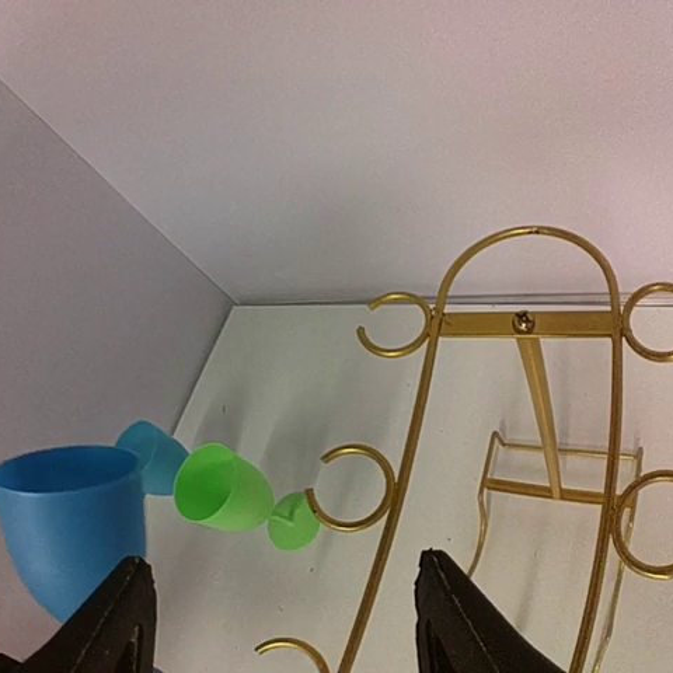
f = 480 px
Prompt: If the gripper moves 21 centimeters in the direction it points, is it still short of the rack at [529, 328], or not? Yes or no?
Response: No

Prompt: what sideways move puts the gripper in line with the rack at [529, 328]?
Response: 9.8 centimeters right

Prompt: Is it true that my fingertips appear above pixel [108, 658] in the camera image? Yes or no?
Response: Yes

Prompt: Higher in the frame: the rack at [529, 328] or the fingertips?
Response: The rack at [529, 328]

